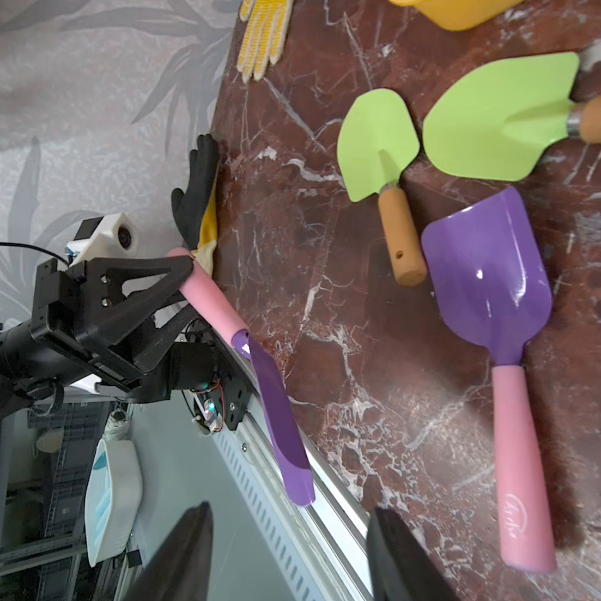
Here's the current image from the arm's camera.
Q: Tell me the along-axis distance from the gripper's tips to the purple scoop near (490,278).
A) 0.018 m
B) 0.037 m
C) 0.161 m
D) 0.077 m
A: C
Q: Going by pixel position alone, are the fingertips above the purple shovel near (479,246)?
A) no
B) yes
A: A
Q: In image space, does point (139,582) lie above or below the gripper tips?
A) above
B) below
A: B
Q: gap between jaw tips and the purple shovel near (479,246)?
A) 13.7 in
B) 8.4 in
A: B
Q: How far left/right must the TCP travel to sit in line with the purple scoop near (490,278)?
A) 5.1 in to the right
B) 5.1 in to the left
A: A
